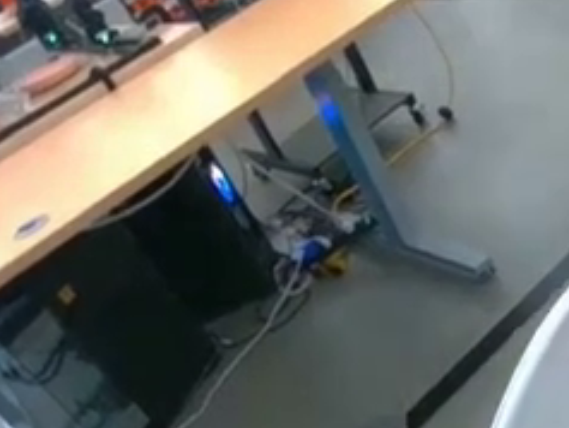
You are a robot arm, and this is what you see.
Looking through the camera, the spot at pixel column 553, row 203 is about 2.2 meters away.
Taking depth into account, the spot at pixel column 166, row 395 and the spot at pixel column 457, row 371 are 0.9 meters apart.
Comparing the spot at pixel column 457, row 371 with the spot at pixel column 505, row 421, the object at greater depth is the spot at pixel column 457, row 371.
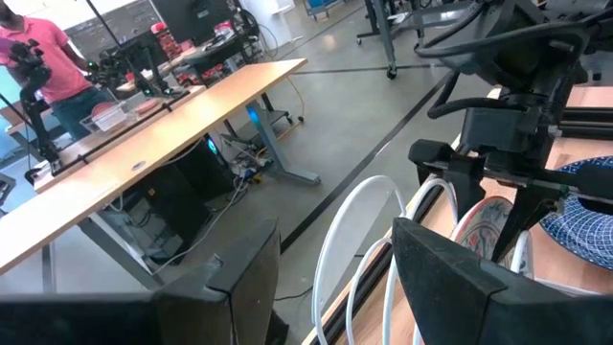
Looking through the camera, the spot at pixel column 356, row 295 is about 0.4 meters away.
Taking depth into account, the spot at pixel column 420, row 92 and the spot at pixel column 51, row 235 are 2.6 meters apart.
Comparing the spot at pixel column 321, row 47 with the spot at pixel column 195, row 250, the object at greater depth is the spot at pixel column 321, row 47.
